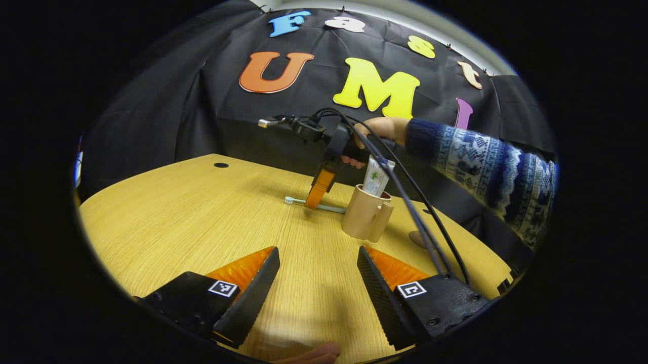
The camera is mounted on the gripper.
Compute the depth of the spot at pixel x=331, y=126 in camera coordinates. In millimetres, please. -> 550 millimetres
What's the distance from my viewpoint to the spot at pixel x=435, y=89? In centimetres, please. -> 48.9 centimetres
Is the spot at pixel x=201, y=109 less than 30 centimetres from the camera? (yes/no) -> No
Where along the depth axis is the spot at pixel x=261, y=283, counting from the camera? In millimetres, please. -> 90 millimetres
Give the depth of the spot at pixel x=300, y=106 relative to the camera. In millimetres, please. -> 529 millimetres
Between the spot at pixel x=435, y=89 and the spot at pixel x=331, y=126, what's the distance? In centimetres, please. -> 59.1 centimetres
